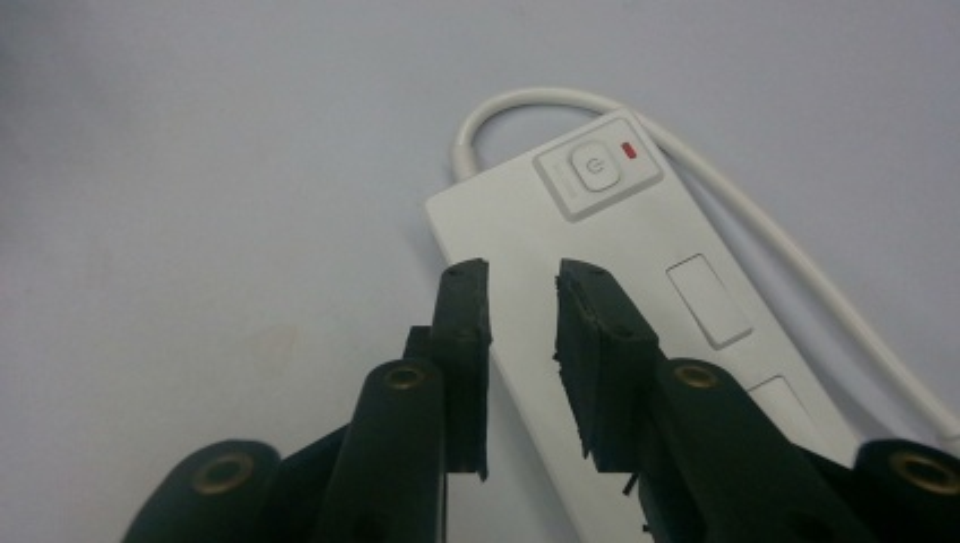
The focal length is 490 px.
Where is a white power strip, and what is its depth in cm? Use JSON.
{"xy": [587, 200], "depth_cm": 16.9}
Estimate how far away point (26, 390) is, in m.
0.194
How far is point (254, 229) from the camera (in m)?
0.207
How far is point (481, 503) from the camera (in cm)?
16.8
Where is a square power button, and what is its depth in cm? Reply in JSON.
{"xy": [598, 168], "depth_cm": 17.2}
